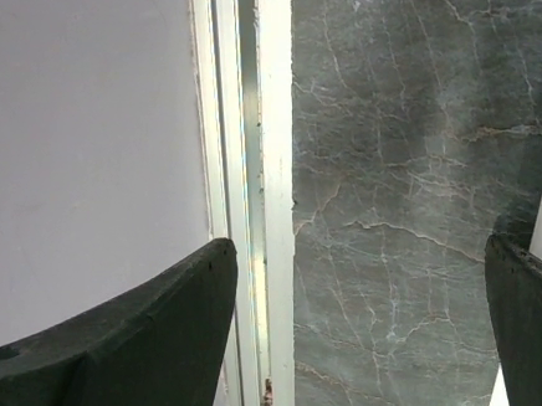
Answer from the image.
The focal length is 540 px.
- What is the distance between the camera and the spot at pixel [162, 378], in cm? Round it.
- Approximately 10 centimetres.
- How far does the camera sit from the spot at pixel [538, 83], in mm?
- Depth: 117 millimetres.
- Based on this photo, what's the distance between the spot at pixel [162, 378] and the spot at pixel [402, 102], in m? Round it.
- Close to 0.09 metres.
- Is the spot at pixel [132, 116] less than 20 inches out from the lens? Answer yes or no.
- Yes.
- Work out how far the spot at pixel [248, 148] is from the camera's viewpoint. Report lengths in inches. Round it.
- 9 inches from the camera.
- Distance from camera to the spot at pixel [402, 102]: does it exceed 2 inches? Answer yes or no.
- Yes.
